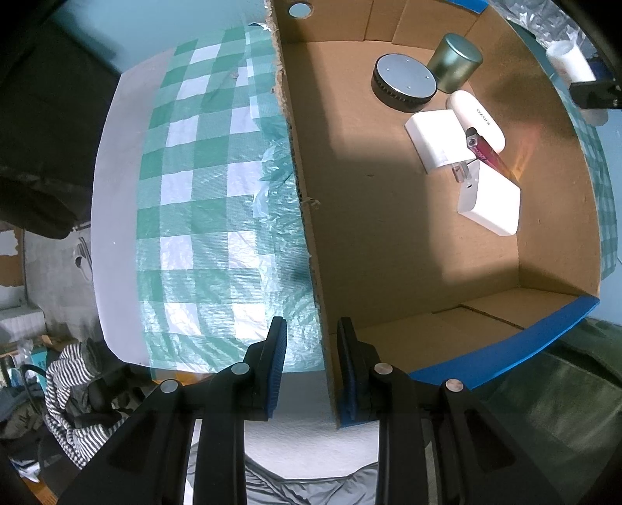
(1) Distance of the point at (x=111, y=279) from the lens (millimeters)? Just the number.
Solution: 190
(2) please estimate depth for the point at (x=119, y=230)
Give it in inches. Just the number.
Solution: 7
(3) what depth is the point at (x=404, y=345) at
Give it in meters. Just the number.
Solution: 0.13
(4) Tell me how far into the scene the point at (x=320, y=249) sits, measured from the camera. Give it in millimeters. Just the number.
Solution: 186
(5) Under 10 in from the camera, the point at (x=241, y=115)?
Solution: Yes.
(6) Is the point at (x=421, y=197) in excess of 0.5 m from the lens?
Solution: No.
